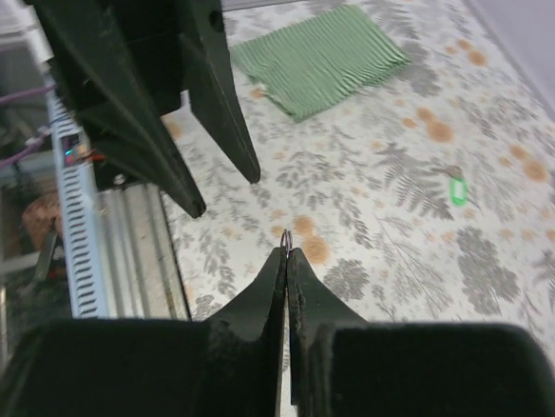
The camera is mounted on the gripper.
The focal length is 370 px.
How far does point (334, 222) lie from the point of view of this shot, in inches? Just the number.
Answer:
21.3
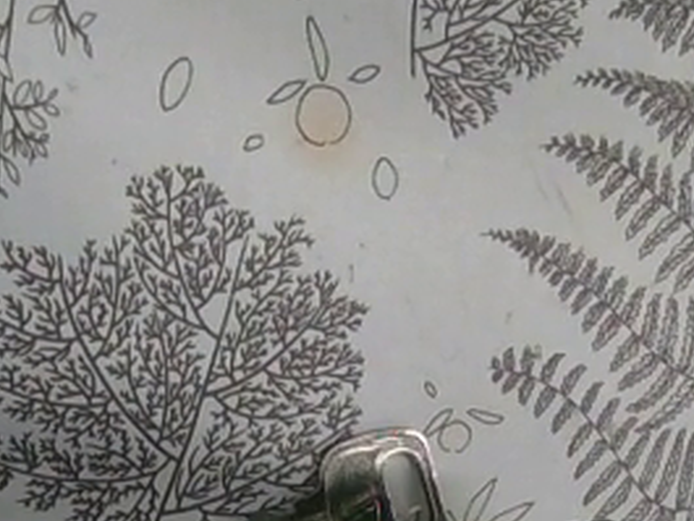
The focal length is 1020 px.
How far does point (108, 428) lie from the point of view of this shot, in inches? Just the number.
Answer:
6.1
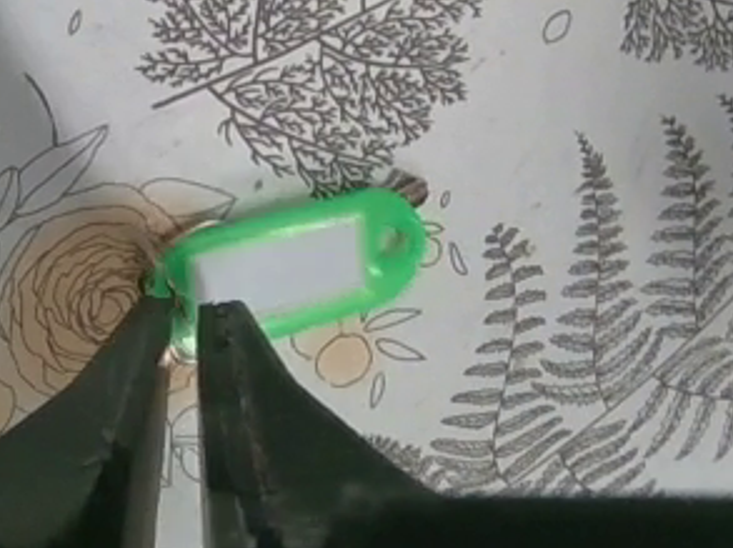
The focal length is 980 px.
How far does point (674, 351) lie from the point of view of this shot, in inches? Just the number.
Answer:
8.2
